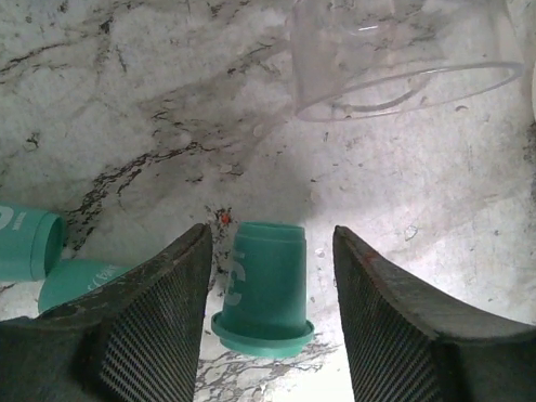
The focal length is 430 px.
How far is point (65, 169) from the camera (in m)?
0.162
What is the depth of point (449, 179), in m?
0.161
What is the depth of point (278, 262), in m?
0.140
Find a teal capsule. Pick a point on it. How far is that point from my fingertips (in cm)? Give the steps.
Where the fingertips would meet: at (257, 233), depth: about 15.0 cm
Teal capsule: at (264, 289), depth: about 13.8 cm
Forward = object depth - fingertip depth = 13.8 - 15.0 = -1.2 cm
Right of the fingertips: about 0.3 cm
Down from the fingertips: about 1.7 cm
Distance = sqrt(forward^2 + right^2 + down^2) = sqrt((-1.2)^2 + 0.3^2 + 1.7^2) = 2.1 cm
